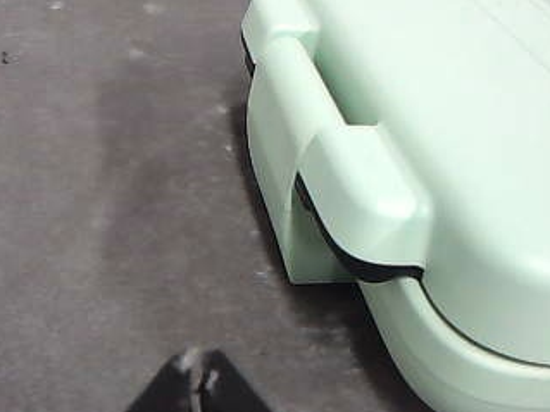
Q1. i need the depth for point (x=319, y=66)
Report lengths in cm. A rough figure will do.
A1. 32

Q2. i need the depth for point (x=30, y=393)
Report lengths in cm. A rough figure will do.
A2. 25

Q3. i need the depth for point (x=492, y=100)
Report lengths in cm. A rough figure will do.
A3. 27

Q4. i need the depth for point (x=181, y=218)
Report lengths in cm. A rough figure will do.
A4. 34

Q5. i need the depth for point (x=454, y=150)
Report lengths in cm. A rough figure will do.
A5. 24

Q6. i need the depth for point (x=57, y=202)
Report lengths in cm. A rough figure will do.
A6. 33

